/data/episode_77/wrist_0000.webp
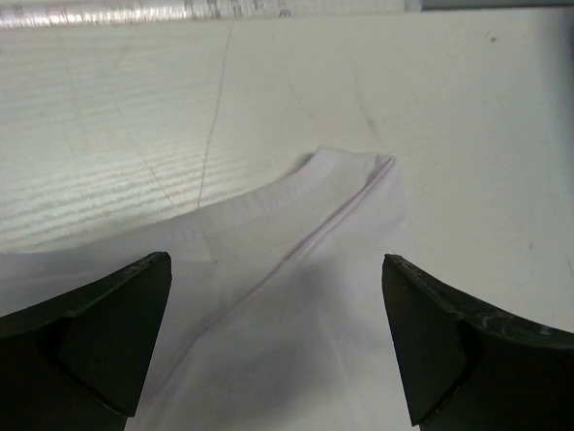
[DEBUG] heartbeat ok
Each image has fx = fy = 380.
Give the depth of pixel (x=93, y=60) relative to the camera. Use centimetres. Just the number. 16.8
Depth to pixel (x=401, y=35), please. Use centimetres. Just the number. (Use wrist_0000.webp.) 23.7
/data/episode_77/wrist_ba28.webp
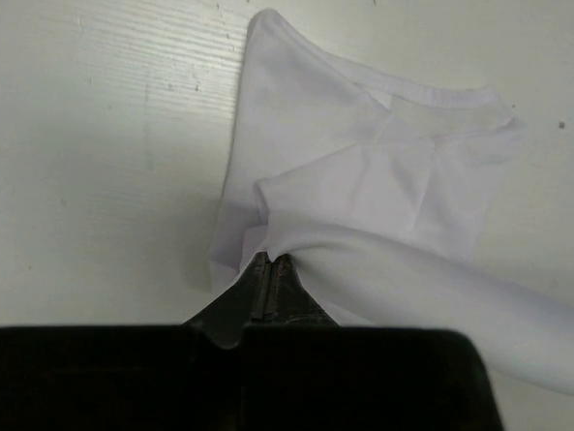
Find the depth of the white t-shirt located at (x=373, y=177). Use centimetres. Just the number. 30.4
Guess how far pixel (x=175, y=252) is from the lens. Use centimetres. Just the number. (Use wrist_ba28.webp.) 28.5
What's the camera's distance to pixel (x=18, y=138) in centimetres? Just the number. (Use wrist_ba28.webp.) 24.5
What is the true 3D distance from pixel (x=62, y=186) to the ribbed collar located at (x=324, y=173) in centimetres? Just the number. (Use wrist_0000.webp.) 12.8
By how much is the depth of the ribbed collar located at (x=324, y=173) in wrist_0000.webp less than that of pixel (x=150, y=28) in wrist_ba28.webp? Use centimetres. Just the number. 3.5
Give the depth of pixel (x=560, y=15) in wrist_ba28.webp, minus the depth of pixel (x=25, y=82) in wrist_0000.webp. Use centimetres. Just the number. 14.9
